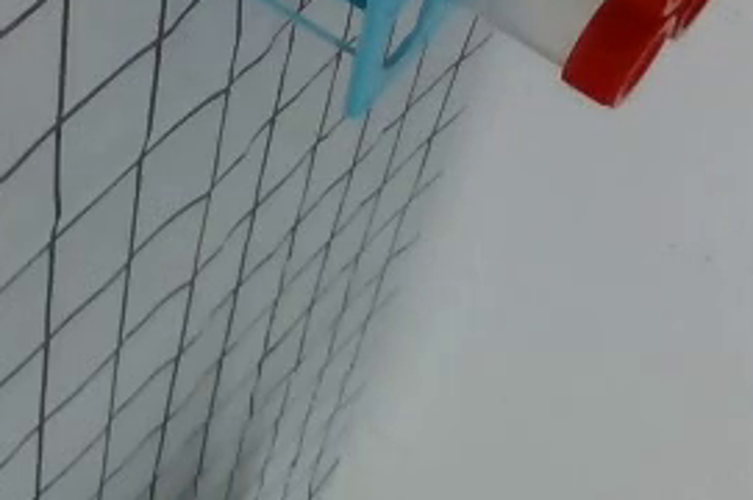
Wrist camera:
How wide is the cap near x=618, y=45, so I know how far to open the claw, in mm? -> roughly 19 mm
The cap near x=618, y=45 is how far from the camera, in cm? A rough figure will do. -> Its depth is about 44 cm.
